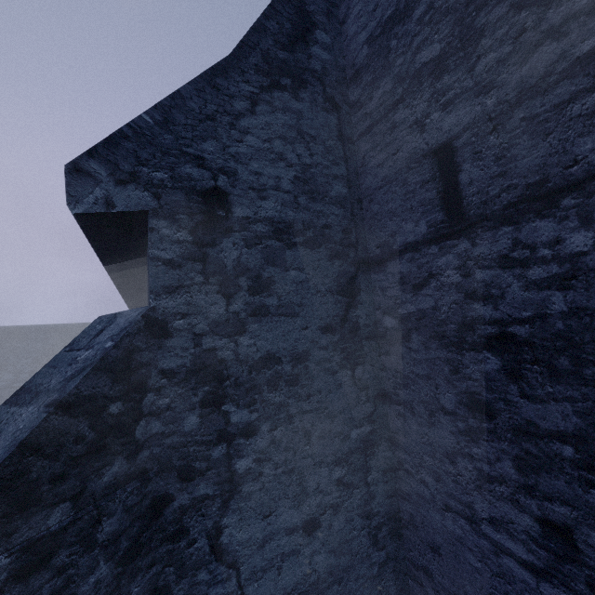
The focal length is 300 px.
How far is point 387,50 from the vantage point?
10.7 feet

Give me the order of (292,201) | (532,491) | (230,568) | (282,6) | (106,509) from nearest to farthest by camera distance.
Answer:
(106,509) → (532,491) → (230,568) → (292,201) → (282,6)

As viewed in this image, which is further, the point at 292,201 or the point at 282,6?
the point at 282,6

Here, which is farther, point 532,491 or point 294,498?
point 294,498

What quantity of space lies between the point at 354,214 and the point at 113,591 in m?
3.87

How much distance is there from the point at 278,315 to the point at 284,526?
192 centimetres

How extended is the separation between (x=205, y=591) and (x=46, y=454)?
1.72 m

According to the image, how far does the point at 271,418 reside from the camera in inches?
110

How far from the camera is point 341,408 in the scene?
314 centimetres

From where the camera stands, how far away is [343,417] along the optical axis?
3129 mm

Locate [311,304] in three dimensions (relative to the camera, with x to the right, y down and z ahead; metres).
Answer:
(0.15, 0.07, 3.16)

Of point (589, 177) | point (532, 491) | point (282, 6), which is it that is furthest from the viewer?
point (282, 6)

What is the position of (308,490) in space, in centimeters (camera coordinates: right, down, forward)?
(10, 185, 285)

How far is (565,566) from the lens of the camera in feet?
6.47

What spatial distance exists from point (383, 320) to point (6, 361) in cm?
4116

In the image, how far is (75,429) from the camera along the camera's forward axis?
184cm

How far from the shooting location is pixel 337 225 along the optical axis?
3.48 metres

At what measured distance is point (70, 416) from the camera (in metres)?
1.81

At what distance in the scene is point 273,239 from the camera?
3.07 m

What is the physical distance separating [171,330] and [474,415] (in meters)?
2.64

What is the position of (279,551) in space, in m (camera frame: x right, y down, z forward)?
(-0.16, 2.26, 2.65)

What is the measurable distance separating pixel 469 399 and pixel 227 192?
2883 millimetres
